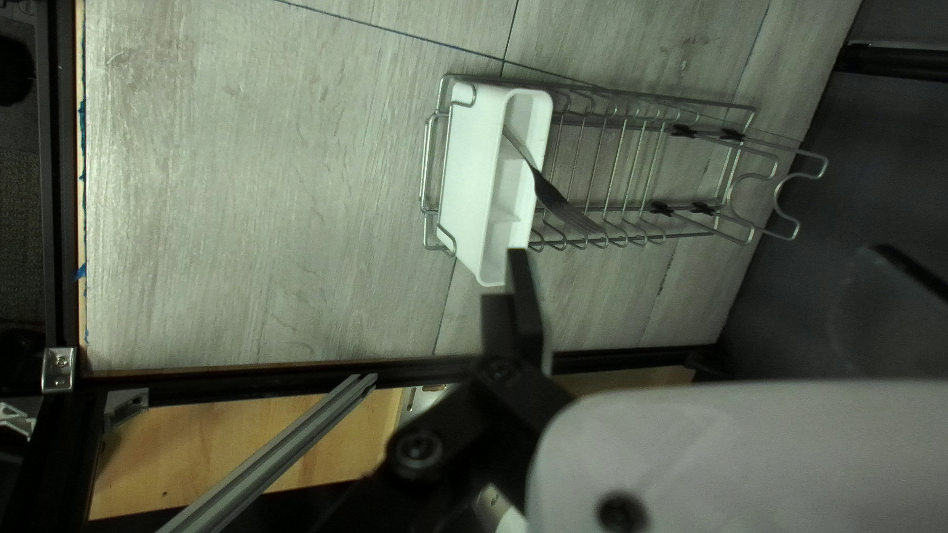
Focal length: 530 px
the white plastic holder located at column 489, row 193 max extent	0.152 m
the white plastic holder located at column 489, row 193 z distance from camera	0.398 m
